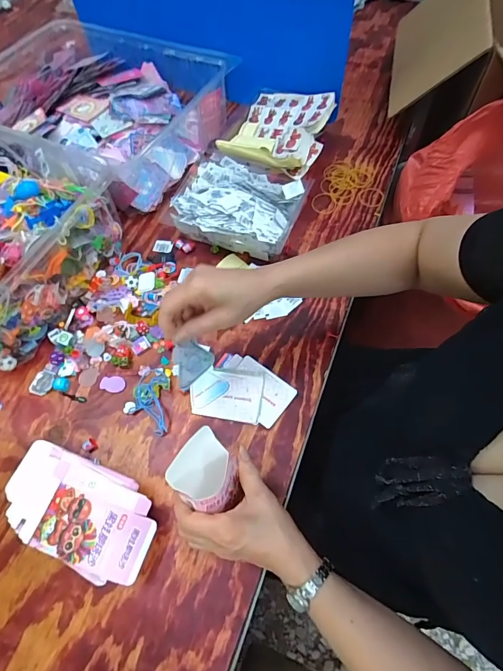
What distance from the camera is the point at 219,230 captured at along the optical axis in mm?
562

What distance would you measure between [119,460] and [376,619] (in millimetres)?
334

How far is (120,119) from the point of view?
0.705m

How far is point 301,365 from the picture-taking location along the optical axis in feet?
1.751

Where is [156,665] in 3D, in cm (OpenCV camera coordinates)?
(-9.8, 34.1, 39.3)

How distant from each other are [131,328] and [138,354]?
4.0 centimetres

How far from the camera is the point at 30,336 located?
1.841 feet

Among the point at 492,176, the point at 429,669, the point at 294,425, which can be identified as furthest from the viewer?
the point at 492,176

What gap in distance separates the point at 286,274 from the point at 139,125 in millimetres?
505

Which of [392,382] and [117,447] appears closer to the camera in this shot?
[117,447]

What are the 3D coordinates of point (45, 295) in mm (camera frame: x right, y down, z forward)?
(-294, -58, 543)

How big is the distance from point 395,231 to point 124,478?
0.421m

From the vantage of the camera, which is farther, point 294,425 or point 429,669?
point 294,425

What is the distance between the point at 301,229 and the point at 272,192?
0.077m

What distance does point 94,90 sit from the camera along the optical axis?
741 mm

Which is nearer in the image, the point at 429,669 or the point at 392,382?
the point at 429,669

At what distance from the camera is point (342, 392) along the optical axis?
570mm

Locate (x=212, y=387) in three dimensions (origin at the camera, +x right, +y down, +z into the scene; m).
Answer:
(-0.053, 0.071, 0.518)

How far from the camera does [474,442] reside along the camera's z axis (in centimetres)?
51.2

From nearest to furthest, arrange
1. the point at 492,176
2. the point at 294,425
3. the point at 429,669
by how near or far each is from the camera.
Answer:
the point at 429,669, the point at 294,425, the point at 492,176

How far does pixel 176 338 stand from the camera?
41.6 centimetres

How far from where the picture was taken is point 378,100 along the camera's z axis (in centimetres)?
78.0

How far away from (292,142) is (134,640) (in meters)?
0.712
